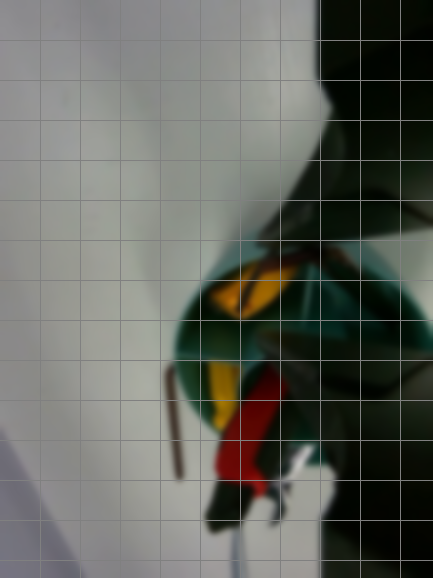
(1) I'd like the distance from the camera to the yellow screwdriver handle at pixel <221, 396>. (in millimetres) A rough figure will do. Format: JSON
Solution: {"result_mm": 232}
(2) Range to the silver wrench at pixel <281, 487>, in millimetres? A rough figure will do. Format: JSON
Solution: {"result_mm": 220}
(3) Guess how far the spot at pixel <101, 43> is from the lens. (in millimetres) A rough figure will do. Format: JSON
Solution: {"result_mm": 242}
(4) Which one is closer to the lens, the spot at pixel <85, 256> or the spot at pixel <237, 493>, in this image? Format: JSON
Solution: {"result": "spot at pixel <237, 493>"}
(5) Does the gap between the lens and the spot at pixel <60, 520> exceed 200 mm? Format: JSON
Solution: {"result": true}
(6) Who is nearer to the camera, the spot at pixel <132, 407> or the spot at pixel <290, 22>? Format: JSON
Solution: {"result": "spot at pixel <290, 22>"}
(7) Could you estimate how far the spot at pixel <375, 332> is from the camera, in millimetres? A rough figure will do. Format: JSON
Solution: {"result_mm": 243}
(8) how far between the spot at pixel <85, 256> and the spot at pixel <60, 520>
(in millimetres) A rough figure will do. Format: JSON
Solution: {"result_mm": 413}
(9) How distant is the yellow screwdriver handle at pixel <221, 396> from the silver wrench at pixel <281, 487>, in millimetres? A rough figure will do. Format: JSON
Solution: {"result_mm": 66}
